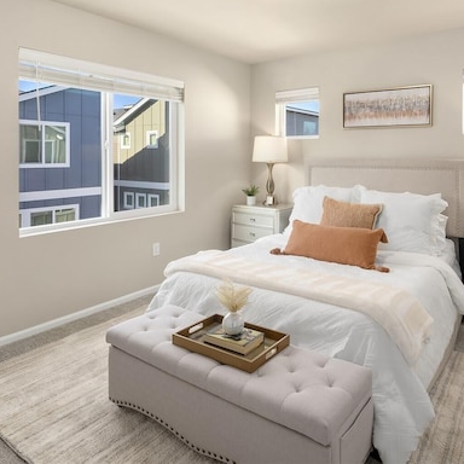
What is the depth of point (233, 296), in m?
1.88
